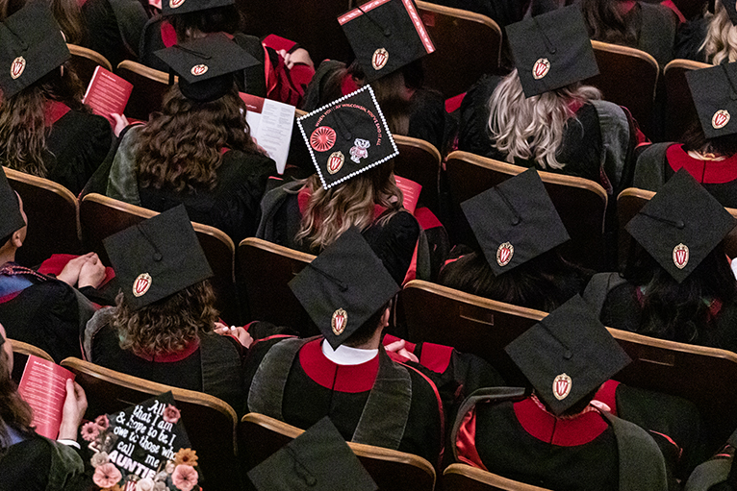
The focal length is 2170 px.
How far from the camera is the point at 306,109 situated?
9.11 metres

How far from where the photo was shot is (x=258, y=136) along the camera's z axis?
8764 millimetres

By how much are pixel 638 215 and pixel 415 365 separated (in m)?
0.89

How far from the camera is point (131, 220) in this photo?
757 centimetres

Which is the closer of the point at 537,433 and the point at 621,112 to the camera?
the point at 537,433

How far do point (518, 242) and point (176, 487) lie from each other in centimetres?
201

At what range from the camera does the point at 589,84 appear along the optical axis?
9097 millimetres

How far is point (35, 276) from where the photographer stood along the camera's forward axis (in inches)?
283

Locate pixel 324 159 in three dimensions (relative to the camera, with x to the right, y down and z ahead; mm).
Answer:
(-153, -299, 7580)

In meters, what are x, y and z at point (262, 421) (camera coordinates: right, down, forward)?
(-0.30, 0.50, 6.12)

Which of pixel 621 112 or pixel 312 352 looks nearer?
pixel 312 352

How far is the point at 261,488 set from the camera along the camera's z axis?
5.79 m

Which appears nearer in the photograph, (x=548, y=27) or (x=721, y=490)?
(x=721, y=490)

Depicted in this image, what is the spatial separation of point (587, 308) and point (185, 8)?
311 centimetres

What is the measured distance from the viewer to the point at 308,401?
6593 millimetres

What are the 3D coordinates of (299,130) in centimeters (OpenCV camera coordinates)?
(-28, -46, 871)

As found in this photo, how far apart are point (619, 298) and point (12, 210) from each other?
202 cm

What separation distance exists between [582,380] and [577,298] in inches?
15.3

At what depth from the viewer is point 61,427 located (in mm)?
6508

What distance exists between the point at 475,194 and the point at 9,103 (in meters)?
1.81

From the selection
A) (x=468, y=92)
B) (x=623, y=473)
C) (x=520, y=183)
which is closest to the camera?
(x=623, y=473)

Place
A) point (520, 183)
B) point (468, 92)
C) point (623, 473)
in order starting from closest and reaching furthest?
point (623, 473)
point (520, 183)
point (468, 92)

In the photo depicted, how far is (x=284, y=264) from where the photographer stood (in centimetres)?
732
